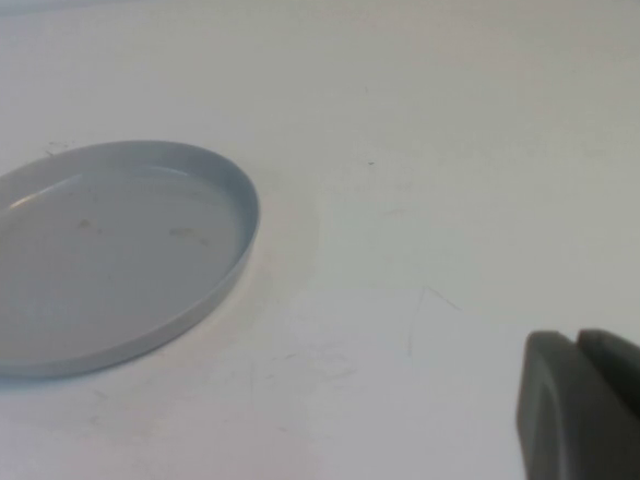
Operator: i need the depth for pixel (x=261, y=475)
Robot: 26.5 cm
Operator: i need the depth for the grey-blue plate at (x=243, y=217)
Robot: 38.7 cm
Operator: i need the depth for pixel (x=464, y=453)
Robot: 26.8 cm
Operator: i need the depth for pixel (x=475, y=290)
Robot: 33.9 cm
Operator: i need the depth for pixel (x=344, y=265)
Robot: 35.9 cm
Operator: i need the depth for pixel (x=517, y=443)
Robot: 27.0 cm
